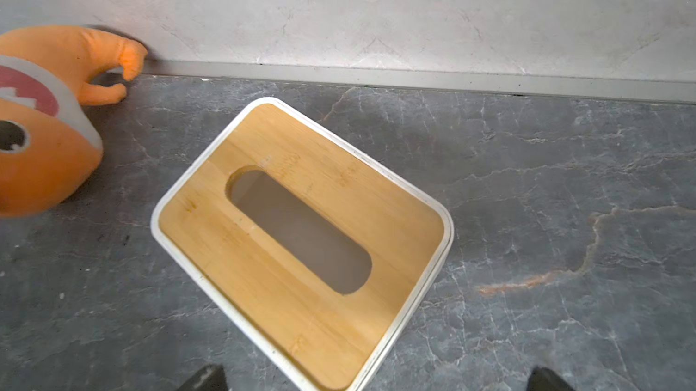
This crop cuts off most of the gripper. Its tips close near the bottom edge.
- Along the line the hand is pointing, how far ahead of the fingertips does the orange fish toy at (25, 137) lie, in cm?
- 17.5 centimetres
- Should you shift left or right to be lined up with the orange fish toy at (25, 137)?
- left
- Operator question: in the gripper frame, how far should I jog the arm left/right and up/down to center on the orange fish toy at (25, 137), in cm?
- left: 28.1 centimetres, up: 2.3 centimetres
